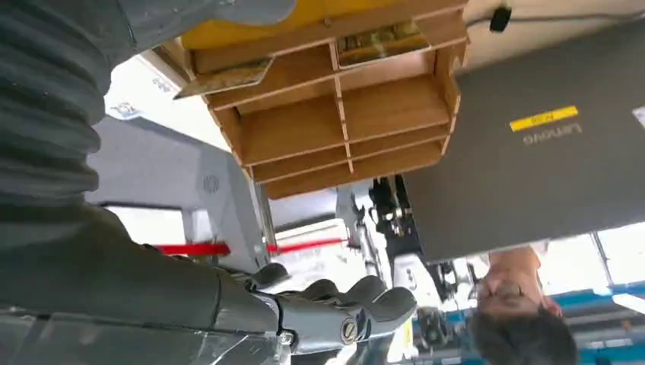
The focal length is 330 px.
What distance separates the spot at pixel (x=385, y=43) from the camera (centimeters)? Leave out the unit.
21.0

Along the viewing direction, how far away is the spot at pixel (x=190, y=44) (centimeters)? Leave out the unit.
22.3

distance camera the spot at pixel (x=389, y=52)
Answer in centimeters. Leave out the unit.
20.4

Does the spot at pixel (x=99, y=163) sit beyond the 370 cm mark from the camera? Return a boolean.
false

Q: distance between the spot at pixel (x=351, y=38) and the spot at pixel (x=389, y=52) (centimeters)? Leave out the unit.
3.2

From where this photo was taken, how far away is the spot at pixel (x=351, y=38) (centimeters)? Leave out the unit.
22.0

